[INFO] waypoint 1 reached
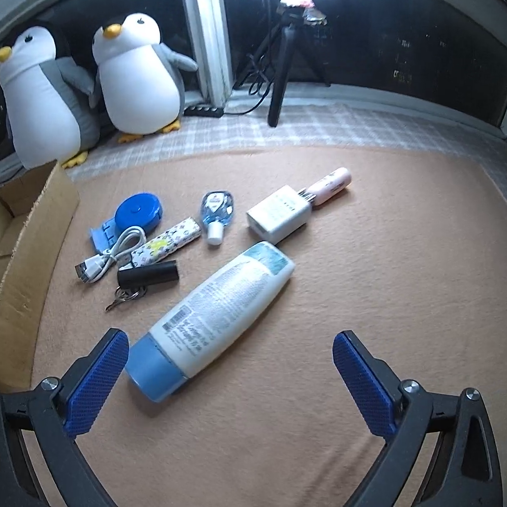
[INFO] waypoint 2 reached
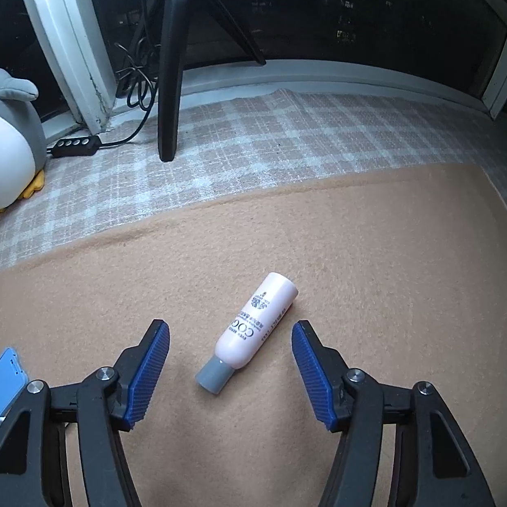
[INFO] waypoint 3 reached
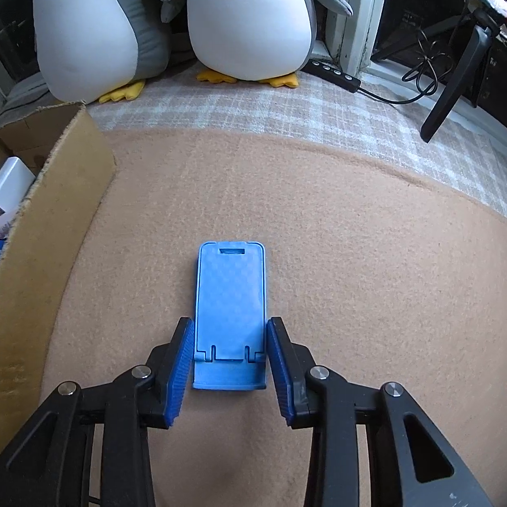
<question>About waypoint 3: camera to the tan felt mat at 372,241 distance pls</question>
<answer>It's about 143 millimetres away.</answer>
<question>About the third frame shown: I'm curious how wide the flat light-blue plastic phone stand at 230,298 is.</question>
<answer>Best guess: 34 millimetres.</answer>
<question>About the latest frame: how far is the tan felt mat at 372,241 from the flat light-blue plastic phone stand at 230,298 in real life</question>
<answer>About 98 millimetres.</answer>
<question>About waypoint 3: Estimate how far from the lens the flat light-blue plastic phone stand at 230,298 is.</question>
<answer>It's about 119 millimetres away.</answer>
